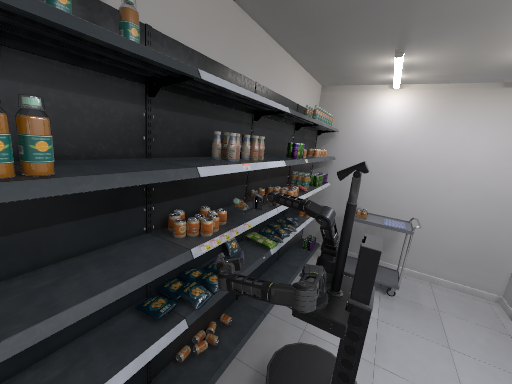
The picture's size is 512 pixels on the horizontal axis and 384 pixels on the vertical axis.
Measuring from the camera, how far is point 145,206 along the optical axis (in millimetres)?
1234

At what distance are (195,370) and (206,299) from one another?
0.661 metres

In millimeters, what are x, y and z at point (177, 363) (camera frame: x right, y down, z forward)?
(-553, 1208, 1655)

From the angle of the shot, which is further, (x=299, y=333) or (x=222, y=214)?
(x=299, y=333)

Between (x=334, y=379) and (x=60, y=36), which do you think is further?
(x=334, y=379)

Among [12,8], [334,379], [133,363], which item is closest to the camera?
[12,8]

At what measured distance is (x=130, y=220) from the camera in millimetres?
1174

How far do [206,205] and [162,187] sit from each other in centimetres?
41.8

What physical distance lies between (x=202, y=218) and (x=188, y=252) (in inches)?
10.02

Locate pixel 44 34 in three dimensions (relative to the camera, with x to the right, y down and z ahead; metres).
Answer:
(-0.615, -0.458, 0.683)

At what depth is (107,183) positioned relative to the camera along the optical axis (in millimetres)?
707

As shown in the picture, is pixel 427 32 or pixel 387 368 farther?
pixel 387 368

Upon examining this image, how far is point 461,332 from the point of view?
2391mm

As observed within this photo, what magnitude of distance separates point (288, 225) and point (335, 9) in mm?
1916

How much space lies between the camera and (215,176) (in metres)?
1.693

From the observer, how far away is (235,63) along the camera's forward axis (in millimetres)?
1733

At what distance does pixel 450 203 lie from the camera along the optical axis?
3.051m

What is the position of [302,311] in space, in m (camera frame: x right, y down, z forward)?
(0.165, 0.424, 0.833)

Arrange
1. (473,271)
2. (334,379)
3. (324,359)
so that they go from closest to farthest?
1. (334,379)
2. (324,359)
3. (473,271)

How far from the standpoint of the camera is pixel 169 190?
1.352 m

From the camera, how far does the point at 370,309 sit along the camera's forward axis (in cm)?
113.6

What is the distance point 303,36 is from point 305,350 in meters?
2.504

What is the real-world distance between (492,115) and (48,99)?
13.177 feet
